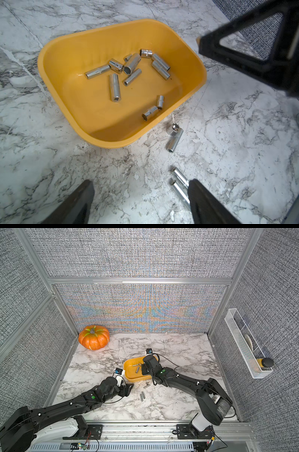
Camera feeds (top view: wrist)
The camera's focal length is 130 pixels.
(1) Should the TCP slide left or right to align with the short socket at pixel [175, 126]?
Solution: right
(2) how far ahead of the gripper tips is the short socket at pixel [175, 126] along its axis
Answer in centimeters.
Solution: 11.9
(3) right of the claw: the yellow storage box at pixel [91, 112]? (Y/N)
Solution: N.
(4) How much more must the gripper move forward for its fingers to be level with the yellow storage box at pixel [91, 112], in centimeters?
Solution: 11.3
